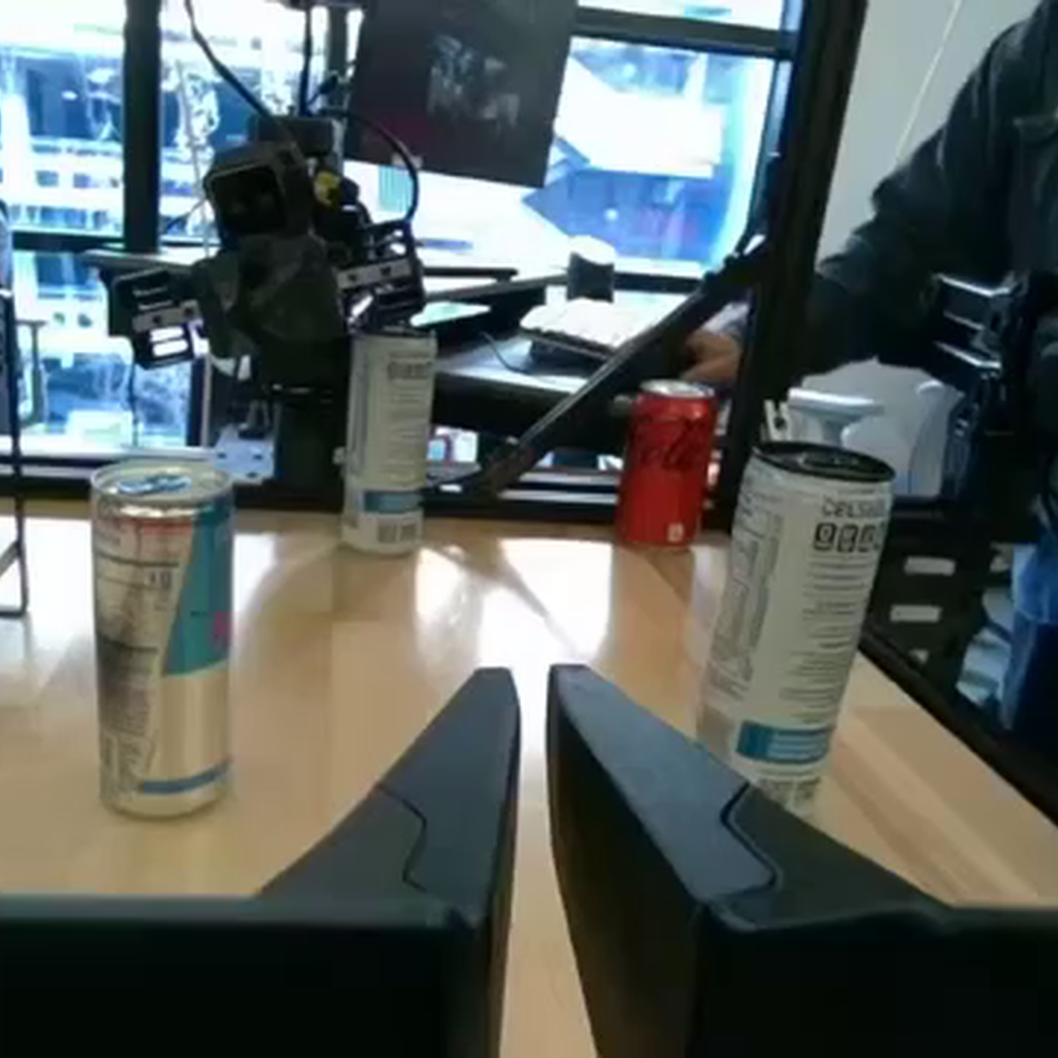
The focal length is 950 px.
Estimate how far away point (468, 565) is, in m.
0.67
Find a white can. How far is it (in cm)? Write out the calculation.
Location: (398, 357)
Opposite edges: (379, 554), (396, 334)
Size in pixels = √((396 - 379)² + (554 - 334)²) = 221 px
Physical size ≈ 15.2 cm
Depth = focal length × physical size / size in pixels = 950 × 15.2 / 221 = 65.3 cm
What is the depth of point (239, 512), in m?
0.73
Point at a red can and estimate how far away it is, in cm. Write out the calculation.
Location: (677, 409)
Opposite edges: (655, 545), (679, 382)
Size in pixels = √((679 - 655)² + (545 - 382)²) = 165 px
Physical size ≈ 12.4 cm
Depth = focal length × physical size / size in pixels = 950 × 12.4 / 165 = 71.4 cm
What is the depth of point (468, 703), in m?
0.09
